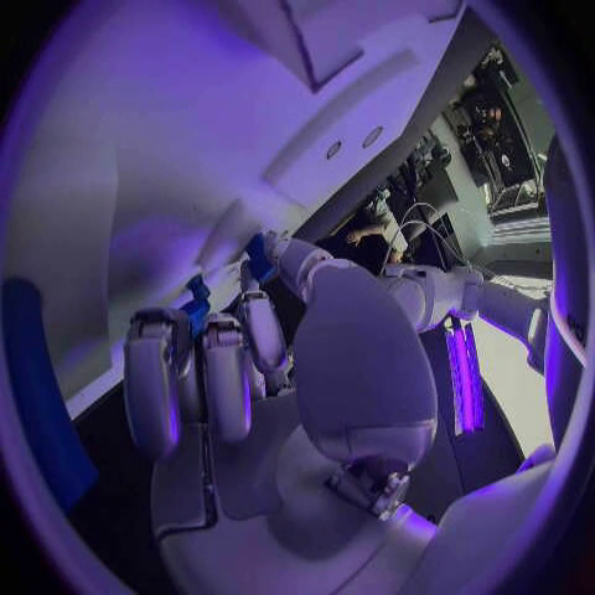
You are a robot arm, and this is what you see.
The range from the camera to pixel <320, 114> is 6.5 cm.
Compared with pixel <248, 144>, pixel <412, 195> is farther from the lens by 46.4 cm.
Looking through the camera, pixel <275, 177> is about 8.6 cm away.
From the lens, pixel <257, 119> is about 5.0 cm away.
